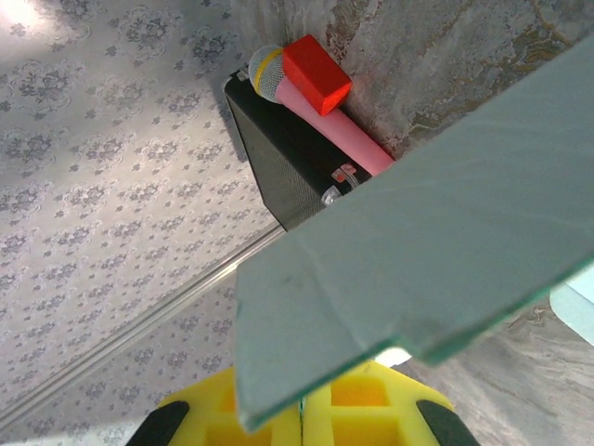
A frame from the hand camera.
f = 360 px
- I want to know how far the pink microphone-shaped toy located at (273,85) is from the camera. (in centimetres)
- 34.4 centimetres
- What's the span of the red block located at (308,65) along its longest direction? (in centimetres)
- 6.6 centimetres
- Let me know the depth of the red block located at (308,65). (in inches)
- 12.0 inches
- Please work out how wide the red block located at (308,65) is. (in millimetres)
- 38 millimetres
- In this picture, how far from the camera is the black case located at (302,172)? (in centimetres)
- 35.0 centimetres
